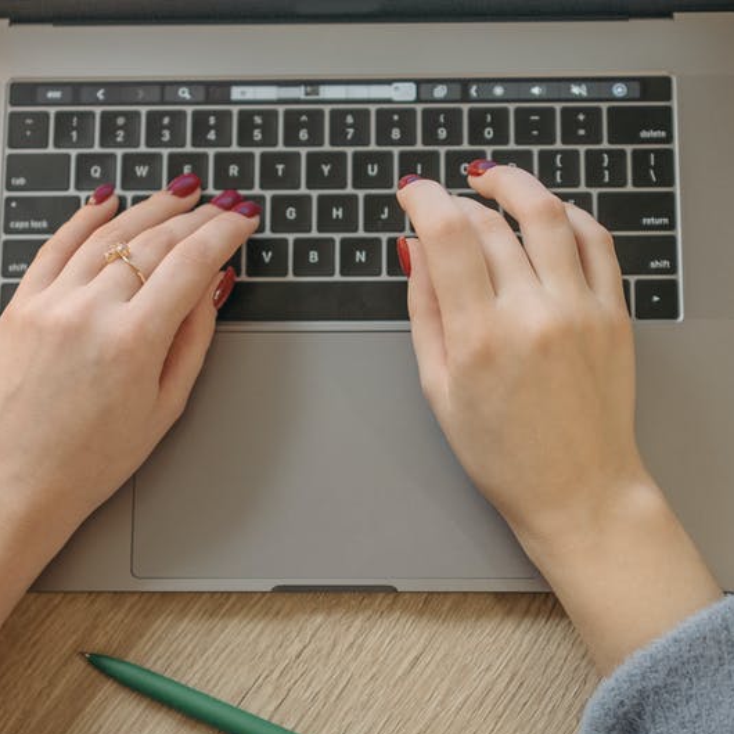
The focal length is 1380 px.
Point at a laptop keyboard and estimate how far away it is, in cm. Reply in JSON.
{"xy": [345, 172], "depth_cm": 54.9}
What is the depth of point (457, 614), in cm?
53.0
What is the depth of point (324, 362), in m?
0.537
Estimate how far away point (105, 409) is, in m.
0.515
